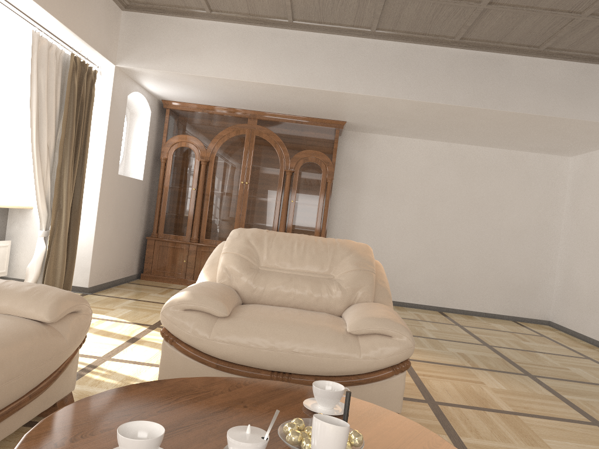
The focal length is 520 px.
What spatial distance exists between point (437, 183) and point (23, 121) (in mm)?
5046

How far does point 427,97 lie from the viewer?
5.09 meters

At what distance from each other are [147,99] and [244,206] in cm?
173

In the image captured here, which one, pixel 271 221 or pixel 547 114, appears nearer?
pixel 547 114

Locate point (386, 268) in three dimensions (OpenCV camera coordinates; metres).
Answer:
(1.19, 0.60, 7.10)

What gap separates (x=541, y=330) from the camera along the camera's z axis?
649cm

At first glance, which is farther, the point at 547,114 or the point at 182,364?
the point at 547,114

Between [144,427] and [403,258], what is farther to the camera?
[403,258]

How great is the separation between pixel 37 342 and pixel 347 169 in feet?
18.2

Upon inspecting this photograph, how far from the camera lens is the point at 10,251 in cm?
522

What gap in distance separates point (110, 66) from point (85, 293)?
229 centimetres

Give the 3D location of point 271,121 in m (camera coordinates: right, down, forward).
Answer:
(-0.35, -1.30, 6.59)

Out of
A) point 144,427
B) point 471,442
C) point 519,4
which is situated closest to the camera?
point 144,427

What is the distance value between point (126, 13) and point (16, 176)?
6.47ft

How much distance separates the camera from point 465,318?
668 cm

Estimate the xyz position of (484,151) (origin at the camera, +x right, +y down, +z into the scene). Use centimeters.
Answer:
(251, -99, 706)

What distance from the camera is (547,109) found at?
5060 millimetres

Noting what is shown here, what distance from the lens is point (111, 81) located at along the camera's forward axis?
5186 mm

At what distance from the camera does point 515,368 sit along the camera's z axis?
167 inches

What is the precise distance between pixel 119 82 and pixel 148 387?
439cm

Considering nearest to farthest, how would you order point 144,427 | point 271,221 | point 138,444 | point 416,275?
point 138,444
point 144,427
point 271,221
point 416,275

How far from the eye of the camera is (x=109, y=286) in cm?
574

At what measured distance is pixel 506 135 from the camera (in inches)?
244
